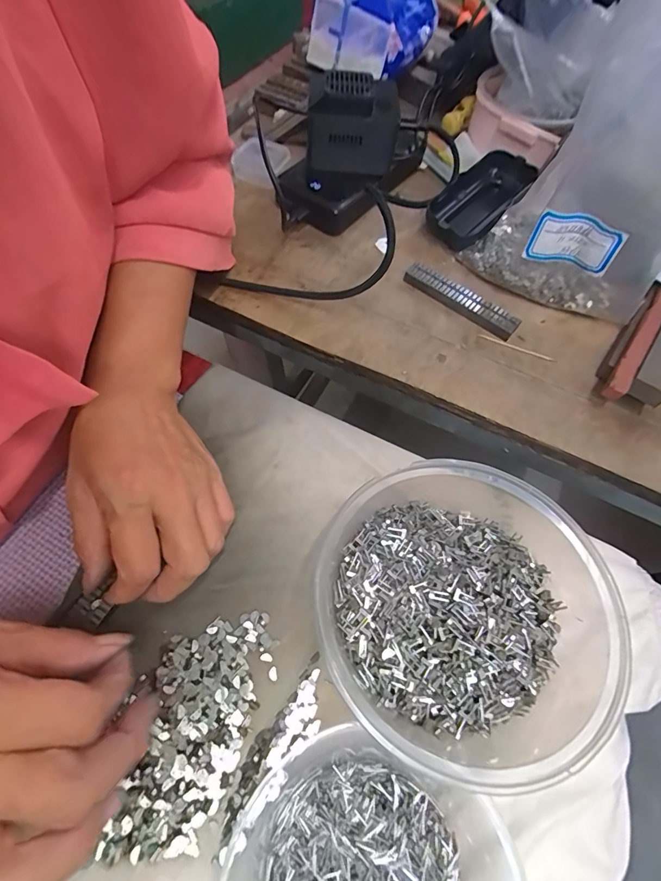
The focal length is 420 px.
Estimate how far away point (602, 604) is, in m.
0.19
